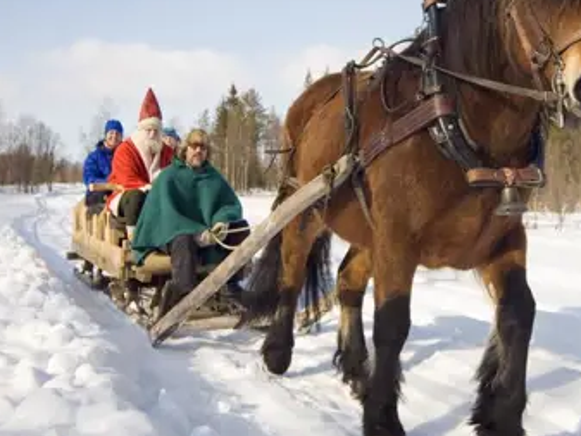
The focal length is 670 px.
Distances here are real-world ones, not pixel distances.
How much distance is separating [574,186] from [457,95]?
4851 cm

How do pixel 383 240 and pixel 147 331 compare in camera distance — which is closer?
pixel 383 240

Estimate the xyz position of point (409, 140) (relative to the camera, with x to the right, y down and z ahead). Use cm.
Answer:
(54, -35, 300)

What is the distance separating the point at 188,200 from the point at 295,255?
1400 millimetres

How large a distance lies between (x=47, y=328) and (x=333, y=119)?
220 cm

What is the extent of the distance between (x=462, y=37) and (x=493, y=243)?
0.97 metres

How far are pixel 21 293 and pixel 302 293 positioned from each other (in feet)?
9.02

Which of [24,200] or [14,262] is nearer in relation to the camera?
[14,262]

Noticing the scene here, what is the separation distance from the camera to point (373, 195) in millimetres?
3217

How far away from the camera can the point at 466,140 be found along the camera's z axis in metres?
2.82

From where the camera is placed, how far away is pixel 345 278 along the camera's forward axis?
473 centimetres

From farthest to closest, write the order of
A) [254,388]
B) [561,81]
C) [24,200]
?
[24,200] > [254,388] > [561,81]

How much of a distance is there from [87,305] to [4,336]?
231cm

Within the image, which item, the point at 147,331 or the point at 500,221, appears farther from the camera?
the point at 147,331

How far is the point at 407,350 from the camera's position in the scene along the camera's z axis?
5.06 m

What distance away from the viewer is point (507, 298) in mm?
3068

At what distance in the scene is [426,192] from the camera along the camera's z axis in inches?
115

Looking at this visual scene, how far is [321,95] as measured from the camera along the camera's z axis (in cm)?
496

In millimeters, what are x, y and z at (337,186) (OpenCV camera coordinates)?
(243, -161, 3494)

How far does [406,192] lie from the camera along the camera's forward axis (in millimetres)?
2990

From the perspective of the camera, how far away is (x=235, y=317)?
18.6ft

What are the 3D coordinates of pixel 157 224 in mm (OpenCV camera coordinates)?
(-1074, 43, 5903)

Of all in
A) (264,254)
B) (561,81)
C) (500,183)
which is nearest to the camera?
(561,81)
